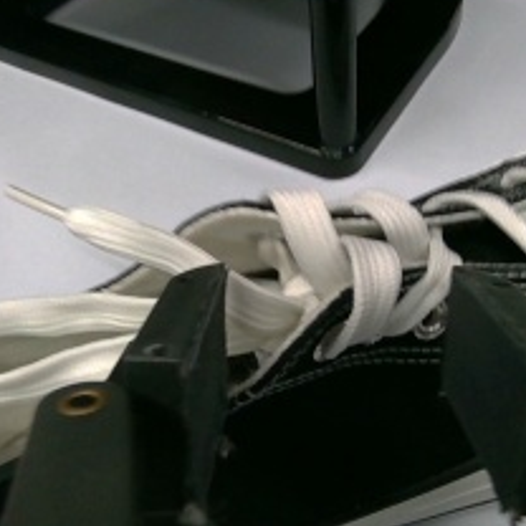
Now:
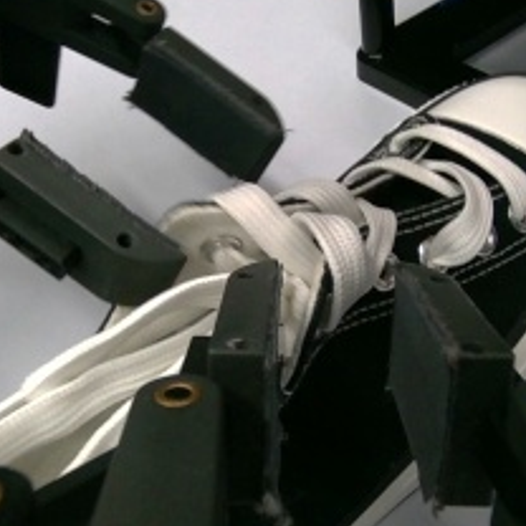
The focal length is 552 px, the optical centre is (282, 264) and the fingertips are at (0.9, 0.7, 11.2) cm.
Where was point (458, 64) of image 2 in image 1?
[40, 21]
